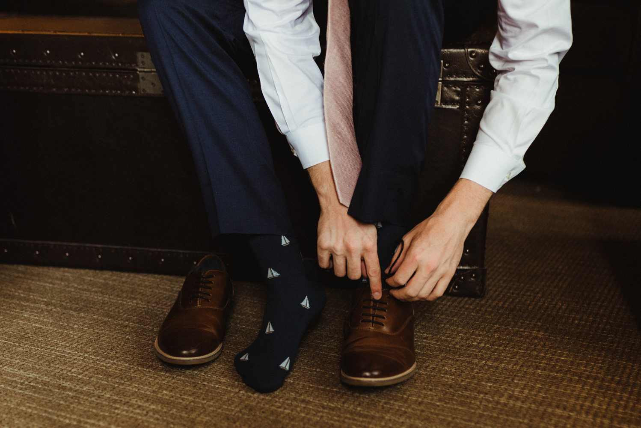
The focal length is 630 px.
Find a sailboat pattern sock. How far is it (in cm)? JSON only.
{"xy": [280, 313], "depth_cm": 96.8}
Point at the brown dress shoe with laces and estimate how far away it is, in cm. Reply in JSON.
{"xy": [197, 316], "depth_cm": 101.9}
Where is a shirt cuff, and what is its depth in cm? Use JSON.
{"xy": [490, 166], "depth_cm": 90.8}
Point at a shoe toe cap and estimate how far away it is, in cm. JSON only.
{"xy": [372, 365], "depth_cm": 88.8}
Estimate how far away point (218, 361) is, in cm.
99.0
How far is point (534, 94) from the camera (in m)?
0.892
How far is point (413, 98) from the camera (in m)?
0.885
